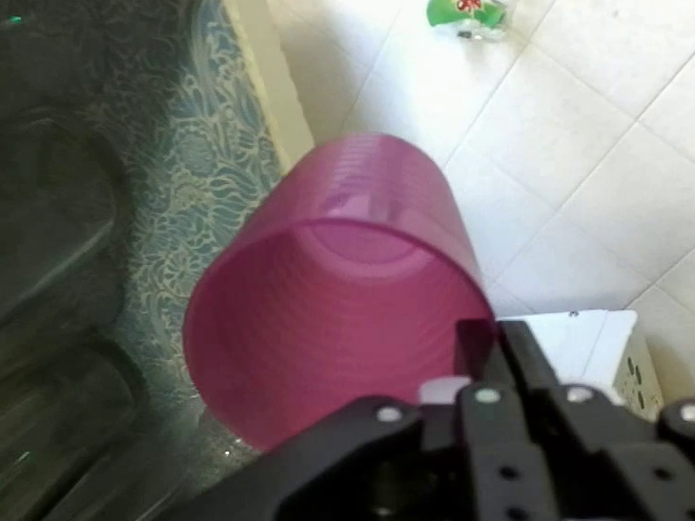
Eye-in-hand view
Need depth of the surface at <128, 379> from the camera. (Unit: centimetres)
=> 43.4 cm
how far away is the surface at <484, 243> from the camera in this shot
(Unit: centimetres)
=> 69.5 cm
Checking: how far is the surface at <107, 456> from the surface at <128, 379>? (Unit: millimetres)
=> 50 mm
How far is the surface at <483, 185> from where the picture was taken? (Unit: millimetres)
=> 663 mm
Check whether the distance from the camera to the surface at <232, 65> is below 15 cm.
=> No
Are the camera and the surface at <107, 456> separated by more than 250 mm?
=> Yes
